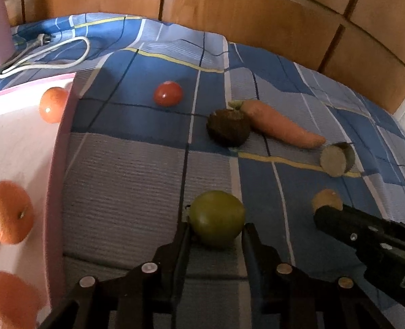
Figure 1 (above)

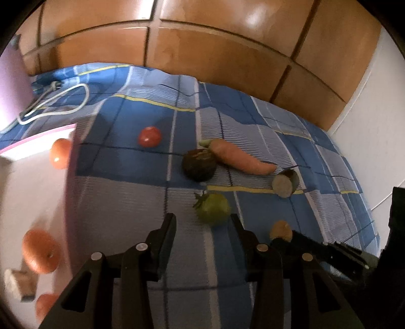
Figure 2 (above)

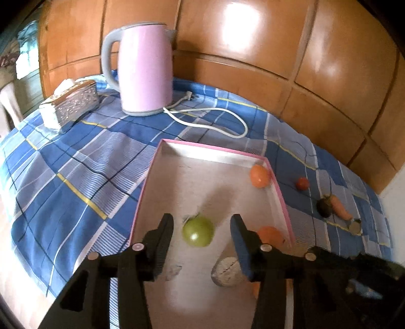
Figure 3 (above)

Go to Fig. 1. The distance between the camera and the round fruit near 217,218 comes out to 11.0 centimeters.
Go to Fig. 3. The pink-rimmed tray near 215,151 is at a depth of 25.0 centimeters.
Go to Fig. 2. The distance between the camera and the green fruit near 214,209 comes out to 13.4 centimeters.
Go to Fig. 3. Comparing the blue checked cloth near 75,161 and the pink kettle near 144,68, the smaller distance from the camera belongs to the blue checked cloth.
